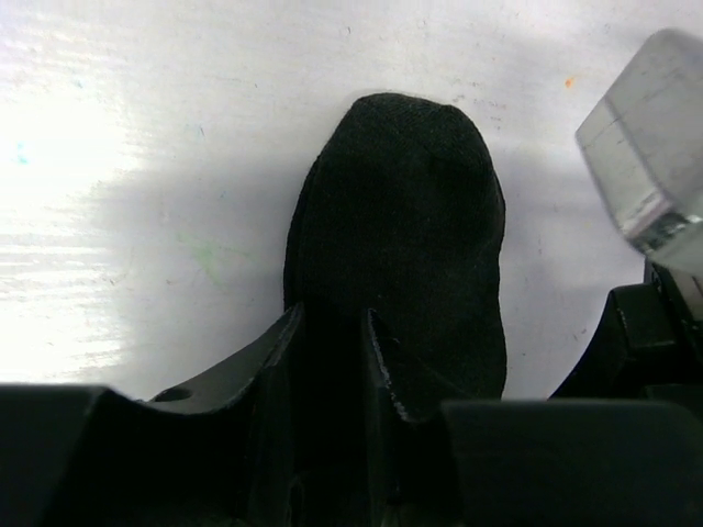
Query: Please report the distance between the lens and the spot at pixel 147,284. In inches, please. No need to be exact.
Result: 5
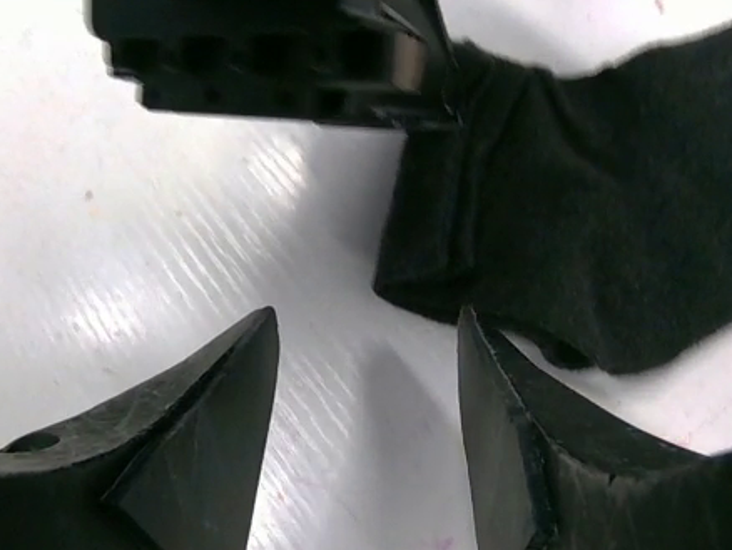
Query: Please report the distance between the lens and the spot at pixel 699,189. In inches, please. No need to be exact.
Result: 8
